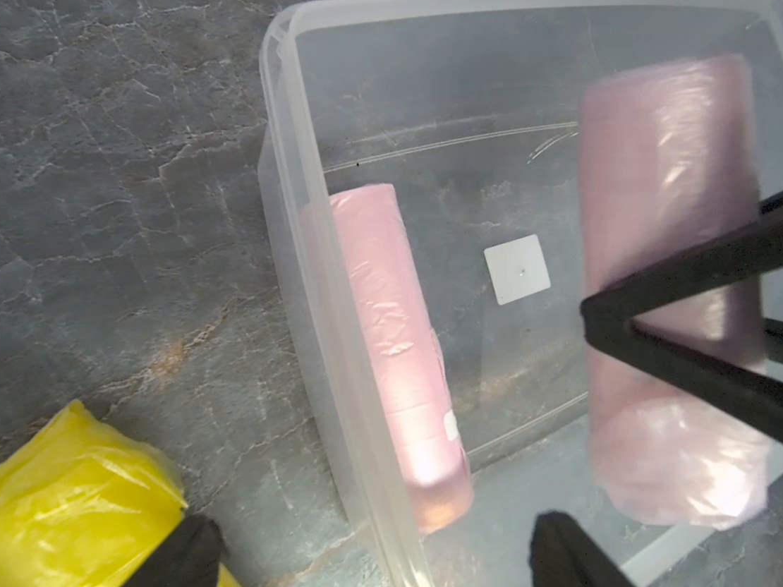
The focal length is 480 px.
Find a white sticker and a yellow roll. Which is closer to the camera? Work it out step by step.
White sticker: pixel (516, 268), depth ≈ 27.2 cm
Yellow roll: pixel (65, 535), depth ≈ 13.6 cm
Compare the depths: 13.6 < 27.2
Answer: yellow roll
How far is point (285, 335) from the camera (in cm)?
21.6
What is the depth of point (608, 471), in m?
0.152
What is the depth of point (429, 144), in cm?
26.1
